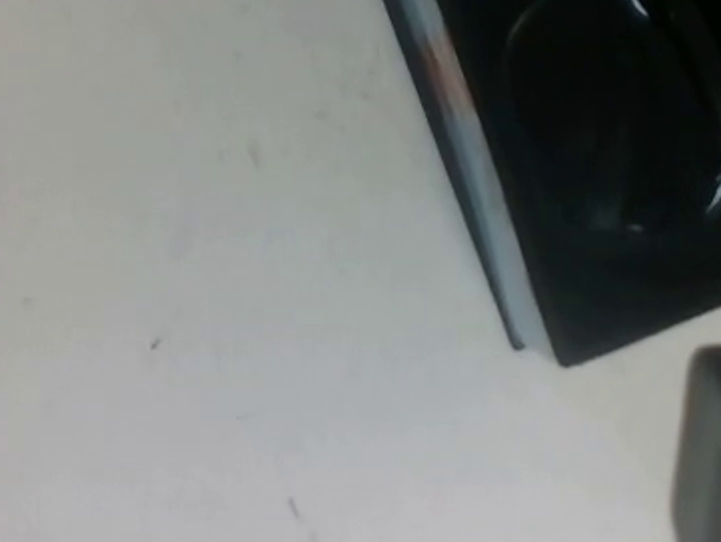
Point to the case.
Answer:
[438, 77]

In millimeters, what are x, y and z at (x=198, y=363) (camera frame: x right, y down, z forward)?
(-37, 21, 277)

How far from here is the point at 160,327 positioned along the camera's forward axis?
0.905 feet

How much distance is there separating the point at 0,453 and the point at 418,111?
122 mm

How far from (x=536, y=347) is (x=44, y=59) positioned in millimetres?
129

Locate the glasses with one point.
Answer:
(618,117)

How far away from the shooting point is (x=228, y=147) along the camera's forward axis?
0.901 feet

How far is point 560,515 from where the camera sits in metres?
0.282

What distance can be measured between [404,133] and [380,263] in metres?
0.030

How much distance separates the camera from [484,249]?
0.901 ft

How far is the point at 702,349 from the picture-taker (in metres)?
0.280

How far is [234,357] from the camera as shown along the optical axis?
0.277 meters

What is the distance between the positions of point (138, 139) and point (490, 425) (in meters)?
0.103

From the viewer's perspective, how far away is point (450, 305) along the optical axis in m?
0.278

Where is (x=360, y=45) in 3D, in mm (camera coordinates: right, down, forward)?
(0, -51, 273)

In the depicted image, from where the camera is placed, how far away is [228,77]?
27.3 cm
